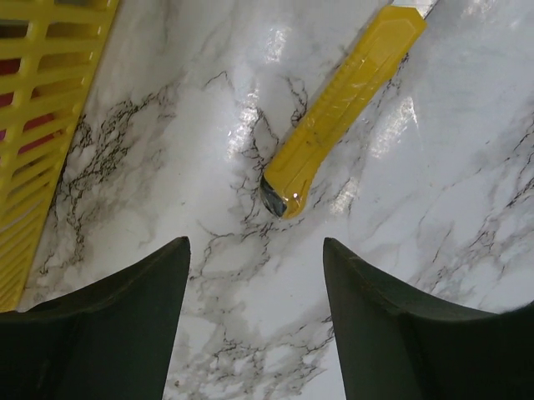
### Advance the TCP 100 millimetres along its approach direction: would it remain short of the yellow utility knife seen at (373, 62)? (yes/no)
No

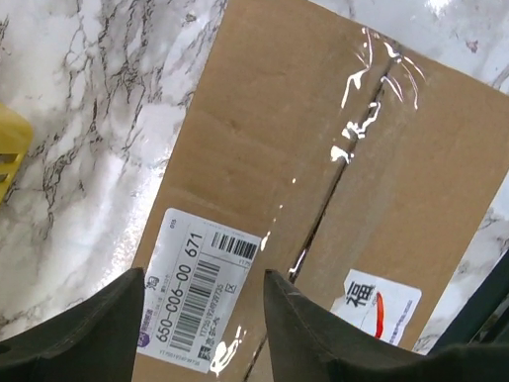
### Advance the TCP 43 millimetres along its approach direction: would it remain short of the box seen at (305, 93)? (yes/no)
Yes

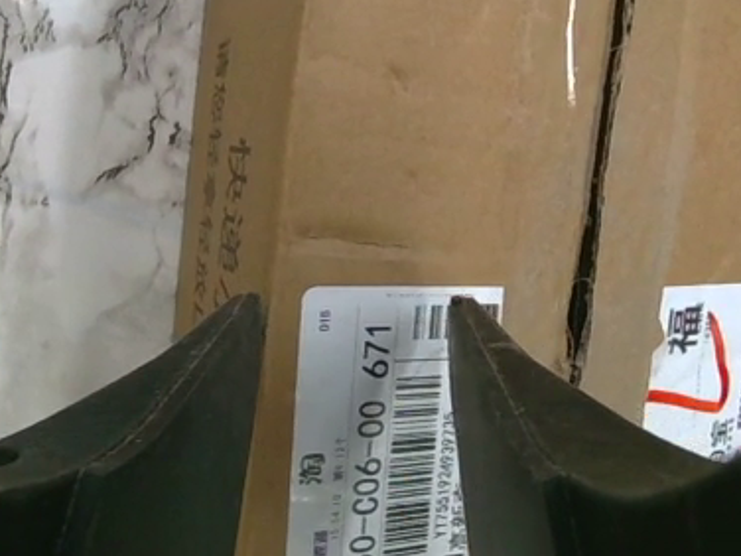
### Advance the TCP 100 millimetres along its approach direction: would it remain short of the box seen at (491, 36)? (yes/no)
No

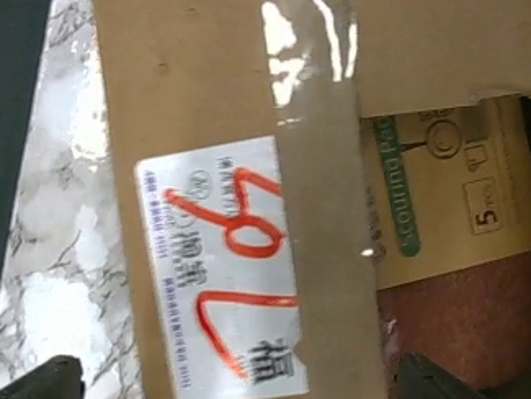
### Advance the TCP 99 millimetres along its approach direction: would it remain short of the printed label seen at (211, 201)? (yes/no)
No

